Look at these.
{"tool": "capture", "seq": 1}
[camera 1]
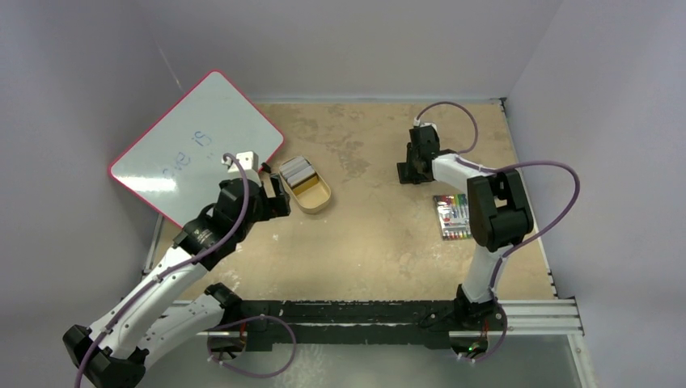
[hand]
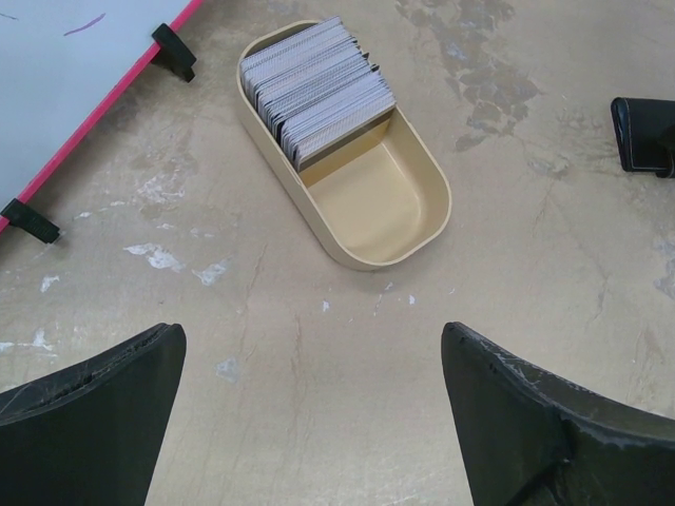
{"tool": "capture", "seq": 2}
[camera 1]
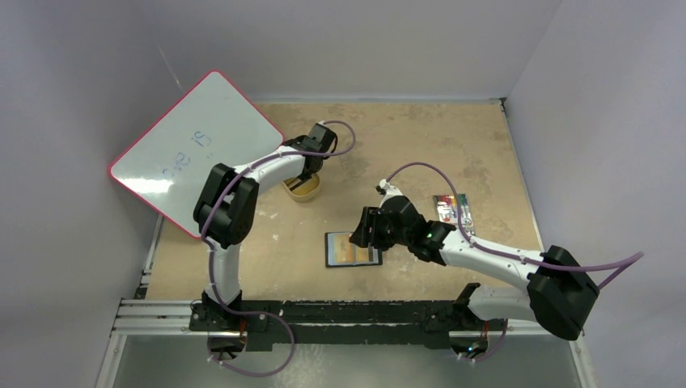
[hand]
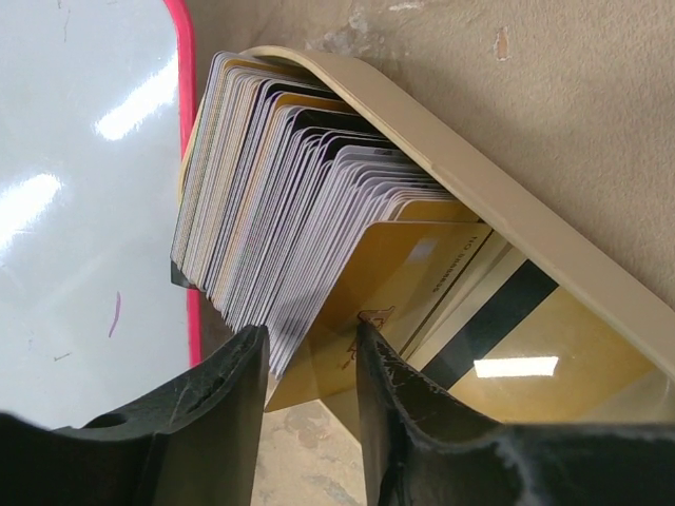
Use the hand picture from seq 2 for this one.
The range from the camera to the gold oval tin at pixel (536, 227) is 11.9 cm.
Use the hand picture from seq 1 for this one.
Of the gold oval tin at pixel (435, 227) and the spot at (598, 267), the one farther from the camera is the spot at (598, 267).
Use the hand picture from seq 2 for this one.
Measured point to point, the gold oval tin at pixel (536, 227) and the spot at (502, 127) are 4.3 cm apart.
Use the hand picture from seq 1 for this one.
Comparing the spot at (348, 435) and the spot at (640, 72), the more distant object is the spot at (640, 72).
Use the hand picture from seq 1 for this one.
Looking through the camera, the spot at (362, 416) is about 33.8 cm away.
